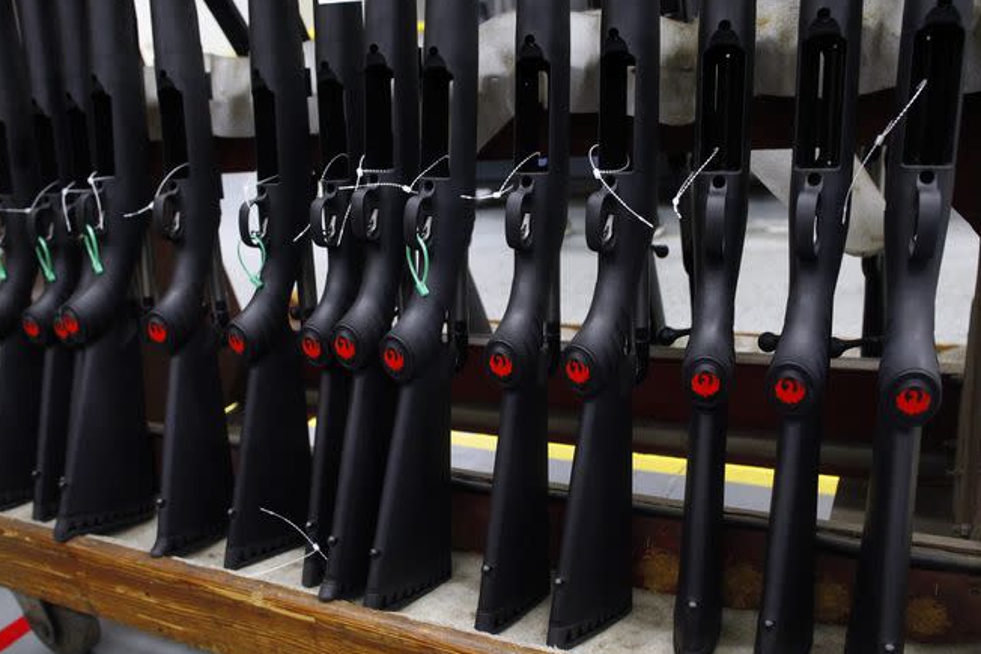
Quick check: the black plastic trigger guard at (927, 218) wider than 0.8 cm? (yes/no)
yes

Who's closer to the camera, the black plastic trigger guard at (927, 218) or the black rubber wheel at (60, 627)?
The black plastic trigger guard is nearer.

